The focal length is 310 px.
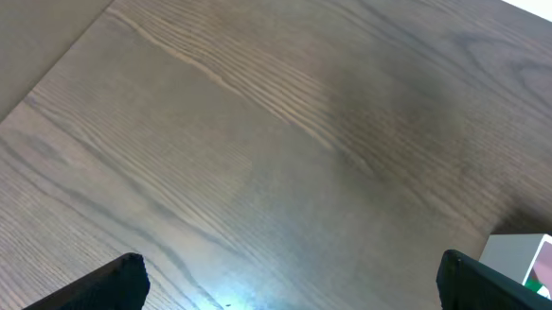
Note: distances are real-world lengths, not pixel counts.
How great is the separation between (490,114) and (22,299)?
676 millimetres

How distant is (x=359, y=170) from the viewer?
1.355 feet

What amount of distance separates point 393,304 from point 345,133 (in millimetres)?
226

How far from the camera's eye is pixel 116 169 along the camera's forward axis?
440mm

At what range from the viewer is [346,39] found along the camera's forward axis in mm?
469

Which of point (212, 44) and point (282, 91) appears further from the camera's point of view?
point (212, 44)

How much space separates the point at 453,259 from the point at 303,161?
0.339 meters

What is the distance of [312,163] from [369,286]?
17.2 cm

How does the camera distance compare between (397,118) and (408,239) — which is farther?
(397,118)

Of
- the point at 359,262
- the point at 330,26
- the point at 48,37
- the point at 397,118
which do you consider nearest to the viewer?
the point at 359,262

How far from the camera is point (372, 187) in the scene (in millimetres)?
406

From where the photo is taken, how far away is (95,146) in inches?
17.81

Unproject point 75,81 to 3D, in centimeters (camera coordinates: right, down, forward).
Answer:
(-31.3, -11.4, 48.5)

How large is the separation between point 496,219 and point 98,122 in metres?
0.568

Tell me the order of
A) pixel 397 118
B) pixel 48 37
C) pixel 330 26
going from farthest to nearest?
1. pixel 48 37
2. pixel 330 26
3. pixel 397 118

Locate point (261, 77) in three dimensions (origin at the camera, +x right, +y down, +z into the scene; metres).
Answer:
(-0.021, -0.115, 0.462)

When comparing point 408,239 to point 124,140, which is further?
point 124,140

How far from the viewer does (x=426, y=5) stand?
1.556ft

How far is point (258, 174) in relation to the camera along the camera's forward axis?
42.2cm

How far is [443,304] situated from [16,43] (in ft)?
2.222

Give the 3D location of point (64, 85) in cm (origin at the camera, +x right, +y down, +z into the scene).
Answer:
(-32.9, -10.8, 48.5)

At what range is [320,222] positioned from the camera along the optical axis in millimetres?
399

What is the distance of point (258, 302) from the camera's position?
37.9cm
